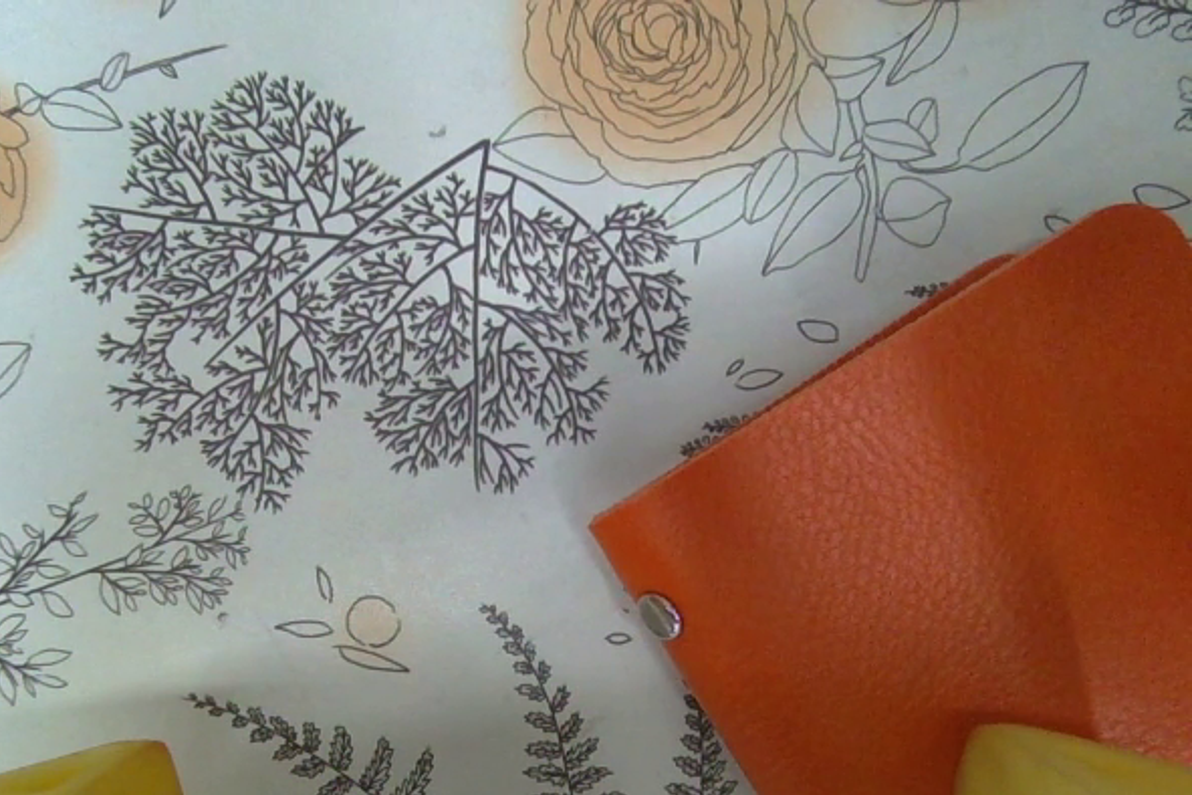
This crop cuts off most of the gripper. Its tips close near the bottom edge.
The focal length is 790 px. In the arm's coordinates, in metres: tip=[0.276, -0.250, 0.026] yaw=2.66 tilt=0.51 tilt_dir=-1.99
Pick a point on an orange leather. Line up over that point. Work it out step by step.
Orange leather: pixel (938, 545)
Going straight down, the gripper lands at: (571, 744)
Error right in the picture ≈ 0.044 m
Error up in the picture ≈ 0.026 m
Picture right, in the arm's axes = (cos(yaw), sin(yaw)) = (cos(2.66), sin(2.66)) = (-0.886, 0.463)
Picture up, in the arm's axes = (-sin(yaw), cos(yaw)) = (-0.463, -0.886)
Move = error right · picture right + error up · picture up = 0.044 · (-0.886, 0.463) + 0.026 · (-0.463, -0.886) = (-0.051, -0.003) m
Goal = tip + move = (0.276, -0.250) + (-0.051, -0.003) = (0.225, -0.253) m
Length of the move = √((-0.051)² + (-0.003)²) = 0.051 m
Lined up to begin with (within 0.02 m)? 0.051 ≥ 0.02, so no
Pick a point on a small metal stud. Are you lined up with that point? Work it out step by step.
Small metal stud: pixel (660, 616)
Going straight down, the gripper lands at: (571, 744)
Error right in the picture ≈ 0.012 m
Error up in the picture ≈ 0.019 m
Picture right, in the arm's axes = (cos(yaw), sin(yaw)) = (cos(2.66), sin(2.66)) = (-0.886, 0.463)
Picture up, in the arm's axes = (-sin(yaw), cos(yaw)) = (-0.463, -0.886)
Move = error right · picture right + error up · picture up = 0.012 · (-0.886, 0.463) + 0.019 · (-0.463, -0.886) = (-0.019, -0.011) m
Goal = tip + move = (0.276, -0.250) + (-0.019, -0.011) = (0.257, -0.261) m
Length of the move = √((-0.019)² + (-0.011)²) = 0.022 m
Lined up (within 0.02 m)? 0.022 ≥ 0.02, so no
